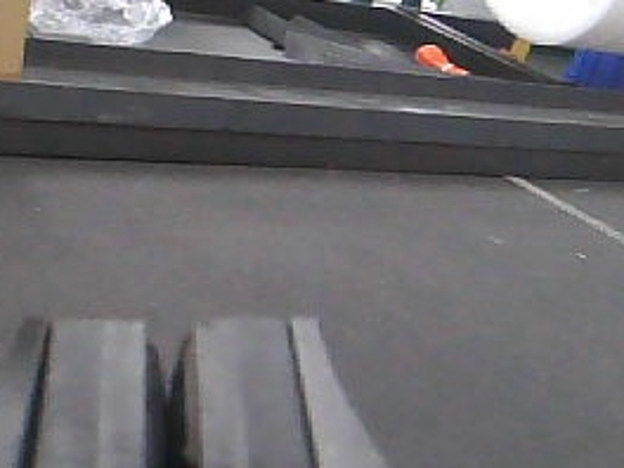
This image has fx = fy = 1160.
<question>Identify the one closer to the camera: pixel (450,327) or pixel (152,339).
A. pixel (152,339) B. pixel (450,327)</question>
<answer>A</answer>
<question>I want to know how far pixel (585,341) is from pixel (580,180).
A. 37.1 centimeters B. 55.7 centimeters C. 24.7 centimeters</question>
<answer>B</answer>
<question>Is pixel (187,237) farther from the camera than pixel (580,180), or is it the other way around?
A. pixel (580,180) B. pixel (187,237)</question>
<answer>A</answer>
<question>the depth at pixel (585,341)?
A. 232.6 centimeters B. 111.1 centimeters</question>
<answer>B</answer>
